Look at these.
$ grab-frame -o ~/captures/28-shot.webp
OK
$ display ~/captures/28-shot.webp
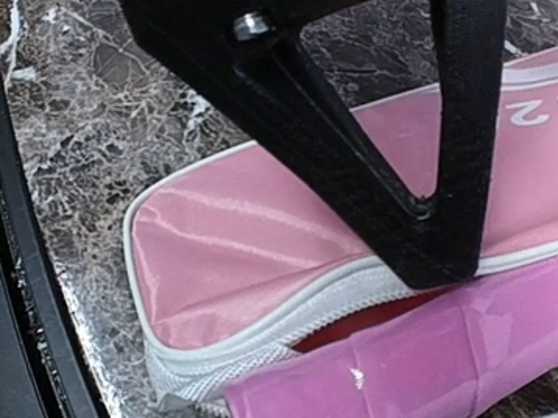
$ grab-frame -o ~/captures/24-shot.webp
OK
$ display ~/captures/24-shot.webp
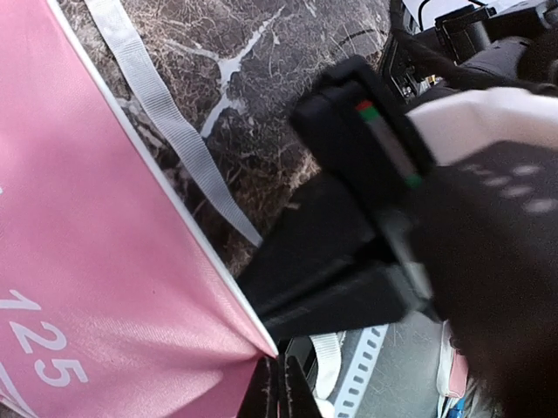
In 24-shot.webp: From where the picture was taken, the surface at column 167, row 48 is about 14.4 cm away.
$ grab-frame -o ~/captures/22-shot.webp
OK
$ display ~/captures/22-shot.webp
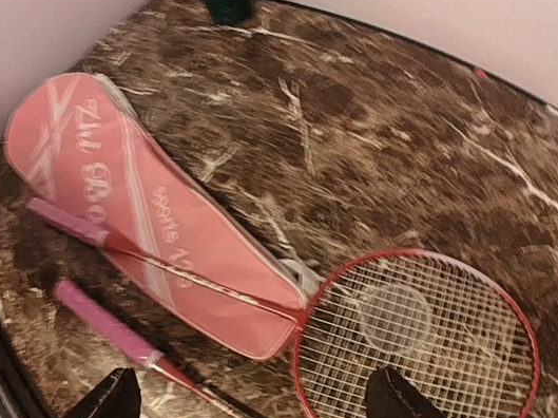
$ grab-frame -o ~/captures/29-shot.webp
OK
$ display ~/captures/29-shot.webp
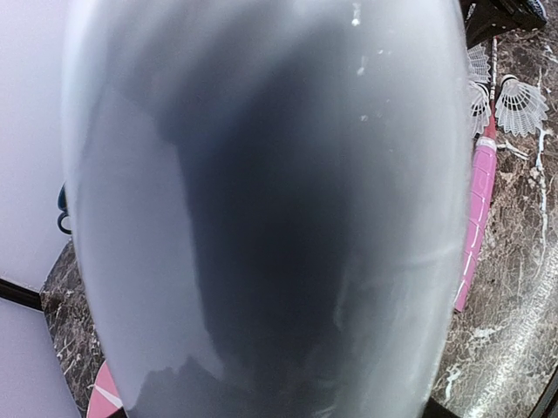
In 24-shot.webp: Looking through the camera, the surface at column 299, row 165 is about 19.8 cm away.
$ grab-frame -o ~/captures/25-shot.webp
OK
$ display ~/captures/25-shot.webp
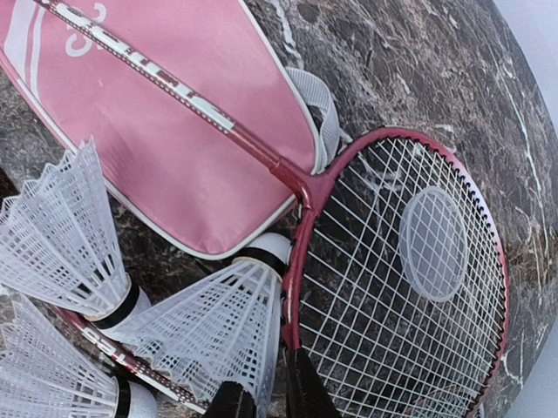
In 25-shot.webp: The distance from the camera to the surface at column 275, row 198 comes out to 12.6 cm.
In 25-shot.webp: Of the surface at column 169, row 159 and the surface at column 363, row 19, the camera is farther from the surface at column 363, row 19.
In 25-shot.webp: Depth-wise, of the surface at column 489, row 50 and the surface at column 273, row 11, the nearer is the surface at column 273, row 11.
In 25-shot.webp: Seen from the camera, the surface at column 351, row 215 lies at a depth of 16.2 cm.
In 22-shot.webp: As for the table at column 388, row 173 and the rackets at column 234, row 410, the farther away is the table.
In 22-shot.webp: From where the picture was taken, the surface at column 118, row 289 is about 39.0 cm away.
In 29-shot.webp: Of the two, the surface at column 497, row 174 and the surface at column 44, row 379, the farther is the surface at column 44, row 379.
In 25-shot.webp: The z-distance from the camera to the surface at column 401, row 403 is 17.3 cm.
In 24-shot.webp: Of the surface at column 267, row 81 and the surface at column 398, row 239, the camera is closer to the surface at column 398, row 239.
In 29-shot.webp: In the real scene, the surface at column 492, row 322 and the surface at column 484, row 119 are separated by 20.2 cm, point to point.
